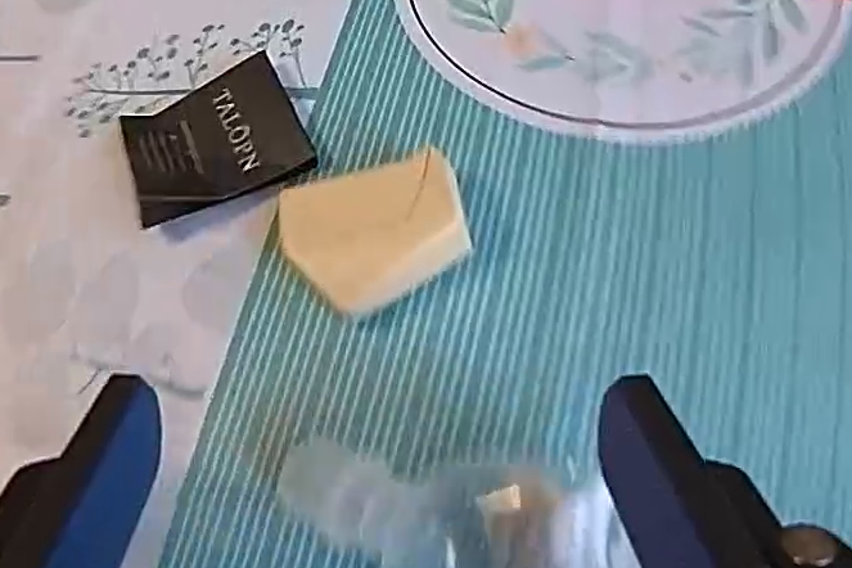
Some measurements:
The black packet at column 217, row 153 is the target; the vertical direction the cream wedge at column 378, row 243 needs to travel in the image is up.
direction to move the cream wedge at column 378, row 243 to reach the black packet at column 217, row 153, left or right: left
